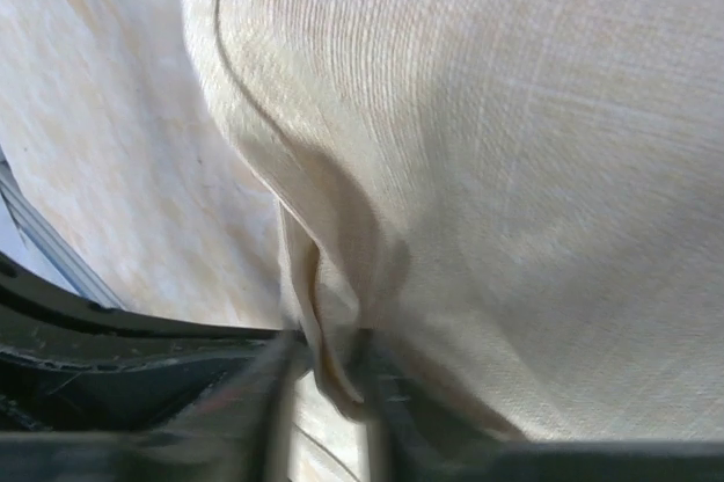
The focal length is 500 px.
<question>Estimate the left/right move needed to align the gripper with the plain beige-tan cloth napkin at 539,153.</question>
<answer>0.041 m right</answer>
